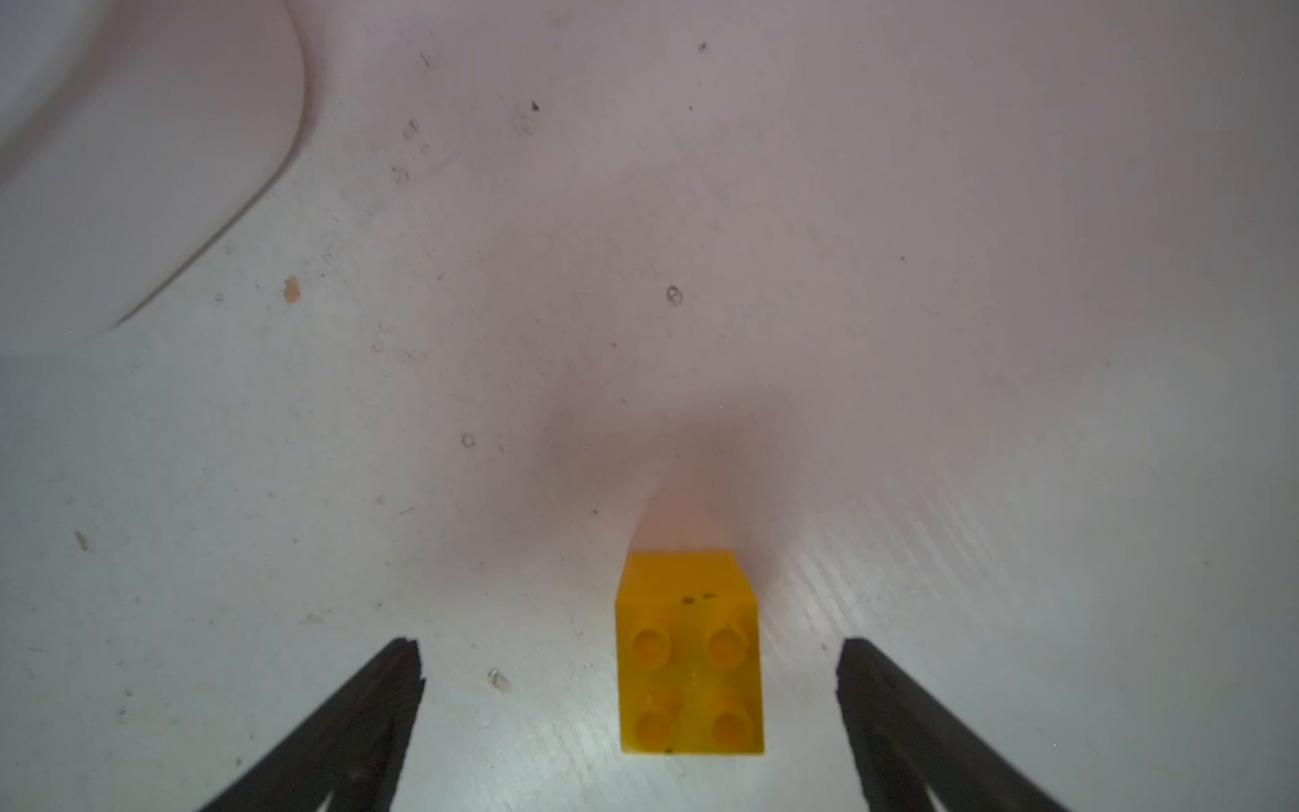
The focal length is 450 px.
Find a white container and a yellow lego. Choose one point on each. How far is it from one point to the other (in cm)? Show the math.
White container: pixel (151, 94), depth ≈ 10.4 cm
Yellow lego: pixel (687, 604), depth ≈ 10.1 cm
Offset across the image ≈ 16.3 cm
Depth offset = 10.4 − 10.1 = 0.3 cm
Distance = √(offset across the image² + depth offset²) = √(16.3² + 0.3²) = 16.3 cm
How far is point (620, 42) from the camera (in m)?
0.14
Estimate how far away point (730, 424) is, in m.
0.14
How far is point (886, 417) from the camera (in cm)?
13.3
